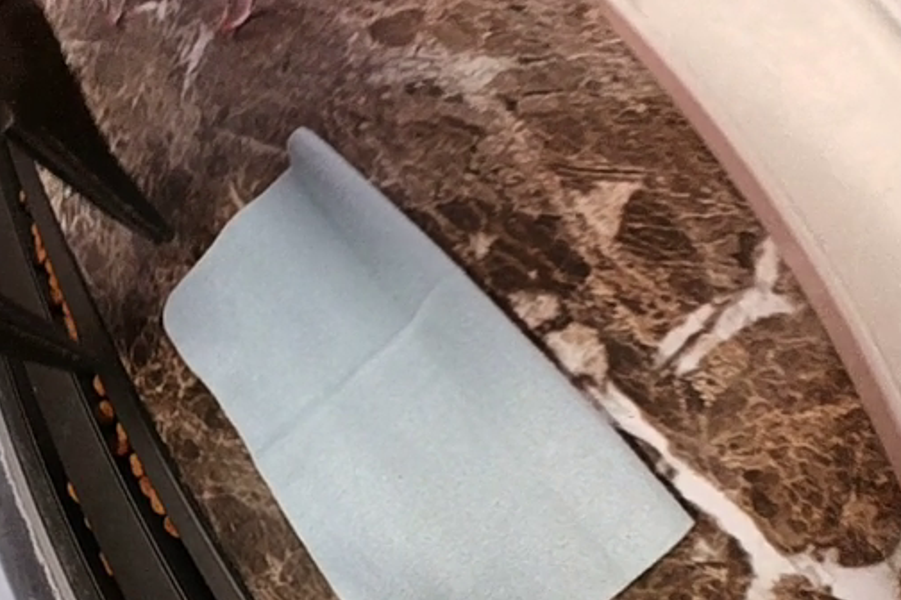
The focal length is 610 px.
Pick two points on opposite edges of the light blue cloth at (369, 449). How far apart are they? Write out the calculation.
True size ≈ 6.9 cm
Endpoints: (293, 524), (505, 319)
Apparent size = √((505 − 293)² + (524 − 319)²) = 295 px
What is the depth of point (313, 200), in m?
0.156
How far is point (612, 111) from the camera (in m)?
0.131
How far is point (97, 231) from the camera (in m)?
0.190
